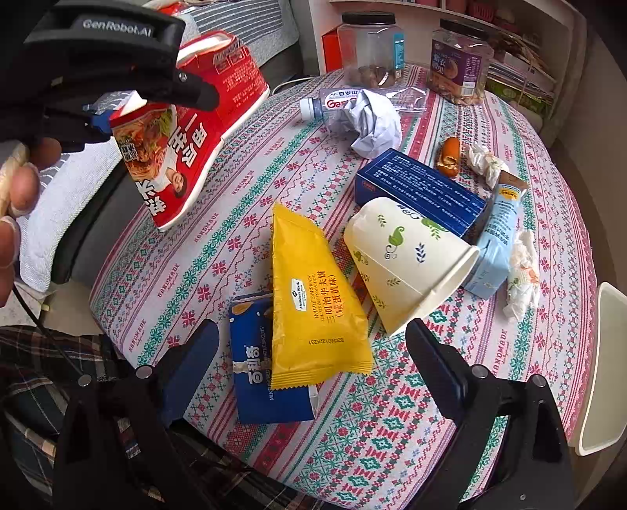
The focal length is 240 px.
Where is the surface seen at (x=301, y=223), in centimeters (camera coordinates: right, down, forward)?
(-1.0, -2.7, 20.0)

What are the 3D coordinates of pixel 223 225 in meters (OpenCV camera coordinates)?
(-0.097, -0.033, 0.247)

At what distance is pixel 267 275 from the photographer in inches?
8.33

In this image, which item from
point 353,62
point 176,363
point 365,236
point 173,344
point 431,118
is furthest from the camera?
point 353,62

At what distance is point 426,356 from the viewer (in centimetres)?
8.5

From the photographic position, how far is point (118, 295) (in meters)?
0.22

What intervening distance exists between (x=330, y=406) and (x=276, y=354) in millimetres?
67

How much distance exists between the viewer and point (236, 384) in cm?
15.1

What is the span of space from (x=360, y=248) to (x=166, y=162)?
0.14 meters

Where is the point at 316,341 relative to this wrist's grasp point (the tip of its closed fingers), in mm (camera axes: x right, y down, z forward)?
(1, 19, 22)

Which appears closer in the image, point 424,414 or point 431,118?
point 424,414

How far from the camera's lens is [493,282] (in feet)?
0.47

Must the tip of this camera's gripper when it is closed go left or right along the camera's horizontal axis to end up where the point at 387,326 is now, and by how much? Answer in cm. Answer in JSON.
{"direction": "right", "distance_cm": 5.1}

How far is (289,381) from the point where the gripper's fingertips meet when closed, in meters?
0.04

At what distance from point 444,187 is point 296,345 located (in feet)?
0.57

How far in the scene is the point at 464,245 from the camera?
129 mm

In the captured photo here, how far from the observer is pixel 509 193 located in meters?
0.15

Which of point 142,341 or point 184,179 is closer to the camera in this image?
point 184,179

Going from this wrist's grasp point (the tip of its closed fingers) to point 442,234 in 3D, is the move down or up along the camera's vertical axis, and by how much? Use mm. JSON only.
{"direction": "up", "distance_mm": 51}

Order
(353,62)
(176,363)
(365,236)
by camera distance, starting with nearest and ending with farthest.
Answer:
(176,363), (365,236), (353,62)

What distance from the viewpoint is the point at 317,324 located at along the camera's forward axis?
15.8 cm

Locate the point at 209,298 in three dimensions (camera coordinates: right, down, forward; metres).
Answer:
(-0.097, 0.039, 0.209)

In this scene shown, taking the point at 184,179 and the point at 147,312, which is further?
the point at 147,312

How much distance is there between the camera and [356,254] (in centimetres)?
17.5

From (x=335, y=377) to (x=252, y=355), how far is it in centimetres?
6.3

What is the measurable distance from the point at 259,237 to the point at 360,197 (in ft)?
0.35

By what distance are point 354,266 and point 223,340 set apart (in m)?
0.13
